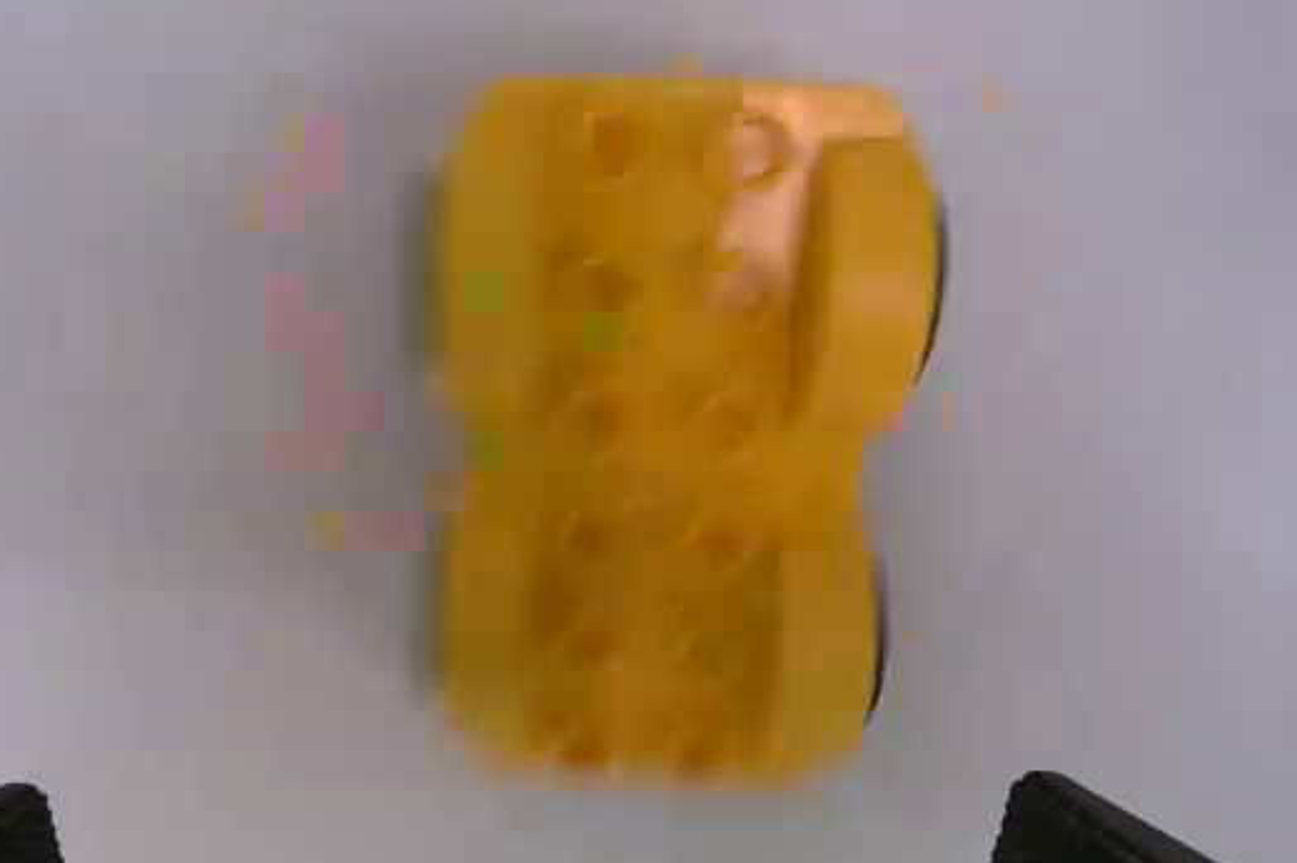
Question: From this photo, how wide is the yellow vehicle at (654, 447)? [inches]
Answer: Approximately 2.0 inches

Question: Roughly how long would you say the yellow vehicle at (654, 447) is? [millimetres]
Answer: Approximately 88 millimetres

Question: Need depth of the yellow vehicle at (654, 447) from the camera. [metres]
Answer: Approximately 0.117 metres

